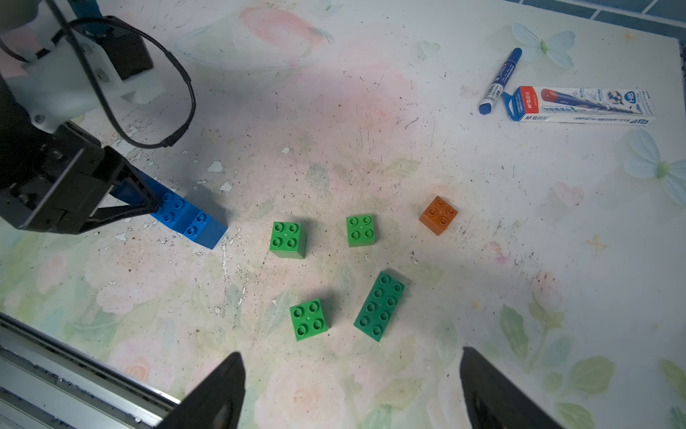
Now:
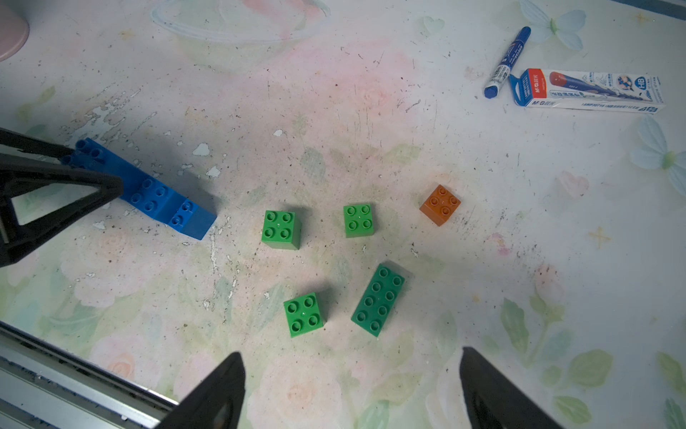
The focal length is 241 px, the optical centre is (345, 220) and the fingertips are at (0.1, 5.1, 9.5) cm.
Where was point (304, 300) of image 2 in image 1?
[308, 305]
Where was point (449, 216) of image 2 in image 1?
[447, 225]
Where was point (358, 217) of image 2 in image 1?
[360, 227]
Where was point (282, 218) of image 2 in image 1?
[289, 228]
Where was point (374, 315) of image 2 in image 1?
[376, 321]
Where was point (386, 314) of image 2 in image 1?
[387, 319]
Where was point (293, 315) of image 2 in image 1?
[298, 320]
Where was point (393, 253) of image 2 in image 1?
[394, 261]
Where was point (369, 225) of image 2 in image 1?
[370, 235]
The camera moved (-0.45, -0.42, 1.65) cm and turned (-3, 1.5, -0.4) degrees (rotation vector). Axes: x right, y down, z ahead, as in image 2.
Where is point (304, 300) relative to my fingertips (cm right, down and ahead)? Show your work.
Match in image 1: (308, 305)
Lens distortion: small
Without the rotation = (308, 305) rotated by (3, -1.5, 0.4) degrees = (302, 291)
Disparity in y = 291 - 300 = -9 px, too small to triangulate
Depth by eye ≈ 23.0 cm
Right of the camera ≈ -4.0 cm
Down from the camera ≈ 7.1 cm
Offset = (right, down, depth) - fingertips = (-4.0, 7.1, 23.0) - (0.1, 5.1, 9.5) = (-4.1, 2.0, 13.5) cm
Would closing now pinch that exact spot? no
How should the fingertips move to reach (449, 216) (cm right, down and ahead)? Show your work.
Match in image 1: (447, 225)
Lens distortion: small
Without the rotation = (447, 225) rotated by (3, -1.5, 0.4) degrees = (440, 213)
Disparity in x = 440 - 449 = -9 px, too small to triangulate
Depth by eye ≈ 27.5 cm
Right of the camera = (x - centre x) · depth / focal length = (449 - 345) · 27.5 / 241 = 11.9 cm
Down from the camera = (y - centre y) · depth / focal length = (216 - 220) · 27.5 / 241 = -0.5 cm
Offset = (right, down, depth) - fingertips = (11.9, -0.5, 27.5) - (0.1, 5.1, 9.5) = (11.8, -5.6, 18.0) cm
Would closing now pinch that exact spot? no
